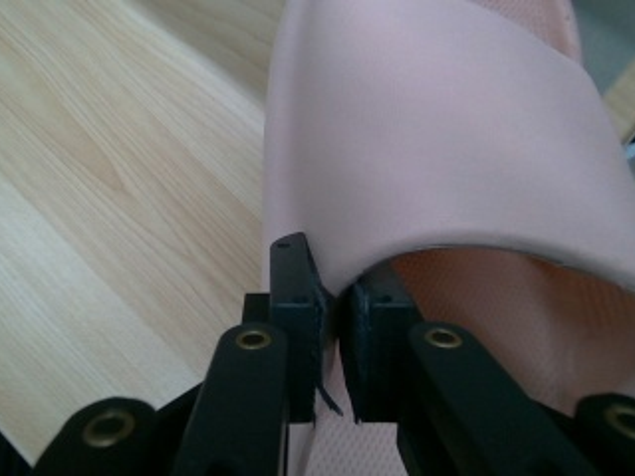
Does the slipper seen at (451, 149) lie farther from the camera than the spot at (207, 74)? nope
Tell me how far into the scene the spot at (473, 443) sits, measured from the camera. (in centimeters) about 5 centimeters
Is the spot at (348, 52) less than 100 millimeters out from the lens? yep
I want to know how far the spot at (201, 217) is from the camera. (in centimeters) about 22 centimeters
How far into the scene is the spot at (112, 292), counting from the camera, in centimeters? about 21 centimeters
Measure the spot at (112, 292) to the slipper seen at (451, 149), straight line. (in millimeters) about 188 millimeters
